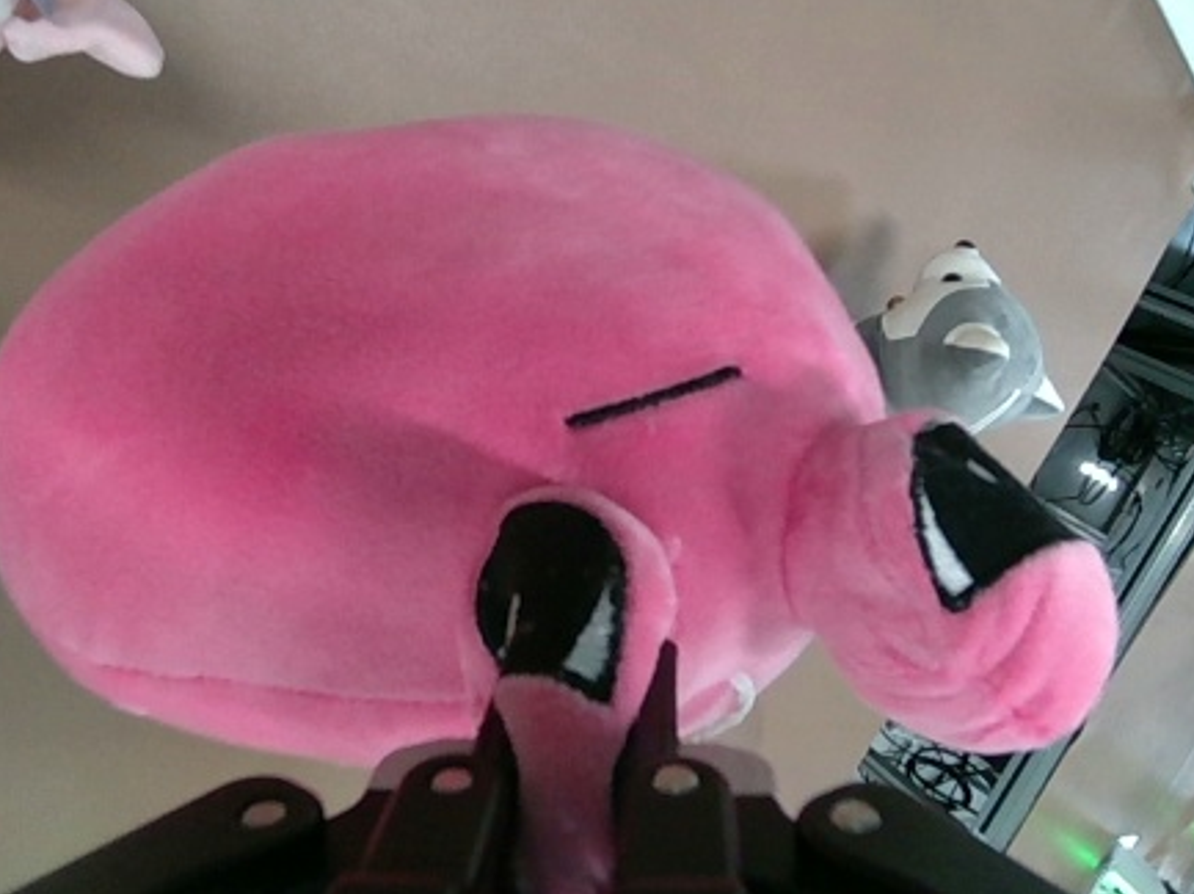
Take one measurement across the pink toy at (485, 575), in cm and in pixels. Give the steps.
Real size ≈ 12.1 cm
Edges: (299, 751), (815, 266)
Apparent size = √((815 - 299)² + (751 - 266)²) = 708 px
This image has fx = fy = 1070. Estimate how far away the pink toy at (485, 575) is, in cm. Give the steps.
Distance = focal length × real size / apparent size = 1070 × 12.1 / 708 = 18.3 cm
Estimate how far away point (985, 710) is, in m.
0.155
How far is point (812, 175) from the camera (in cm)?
71.5
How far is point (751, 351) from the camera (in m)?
0.184
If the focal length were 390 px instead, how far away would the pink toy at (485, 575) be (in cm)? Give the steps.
Distance = focal length × real size / apparent size = 390 × 12.1 / 708 = 6.7 cm
